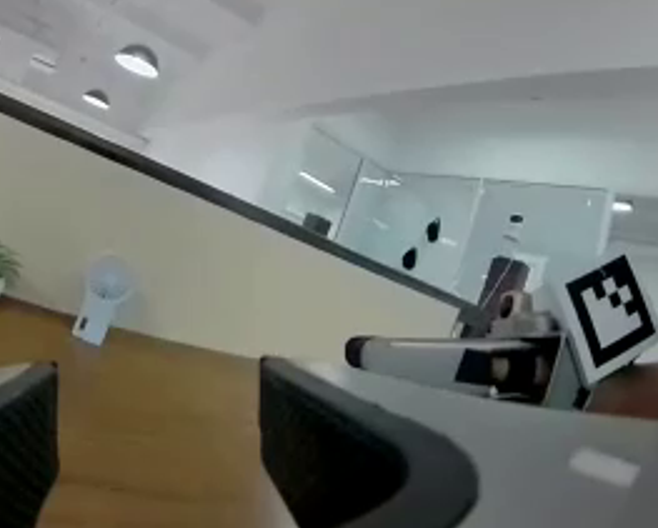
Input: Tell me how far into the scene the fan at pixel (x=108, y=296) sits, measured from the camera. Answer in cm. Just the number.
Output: 45.5
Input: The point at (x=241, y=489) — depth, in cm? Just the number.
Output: 35.0
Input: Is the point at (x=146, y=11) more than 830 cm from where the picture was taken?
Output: No.
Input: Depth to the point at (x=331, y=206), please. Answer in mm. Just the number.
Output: 4846
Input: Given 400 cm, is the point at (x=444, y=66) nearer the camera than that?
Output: Yes.
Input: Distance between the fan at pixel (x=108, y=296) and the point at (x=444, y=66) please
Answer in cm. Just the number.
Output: 246.9
